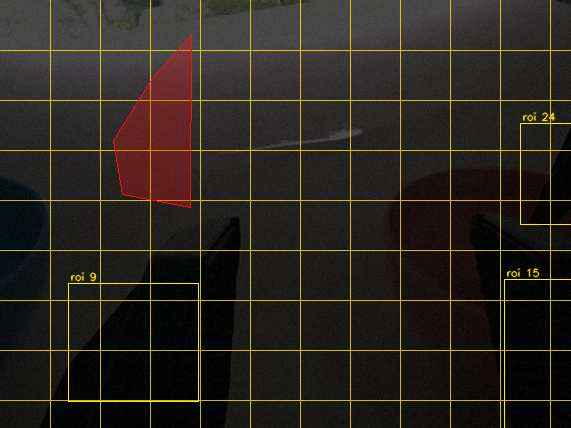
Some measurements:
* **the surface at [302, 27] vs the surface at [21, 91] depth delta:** 15.8 cm
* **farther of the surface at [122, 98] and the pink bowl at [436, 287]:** the surface at [122, 98]
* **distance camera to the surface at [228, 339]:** 8.7 cm
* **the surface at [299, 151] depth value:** 43.5 cm
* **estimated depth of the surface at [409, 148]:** 43.4 cm
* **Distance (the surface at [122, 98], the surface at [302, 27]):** 27.9 cm
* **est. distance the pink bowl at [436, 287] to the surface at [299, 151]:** 24.0 cm
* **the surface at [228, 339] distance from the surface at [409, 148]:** 36.7 cm
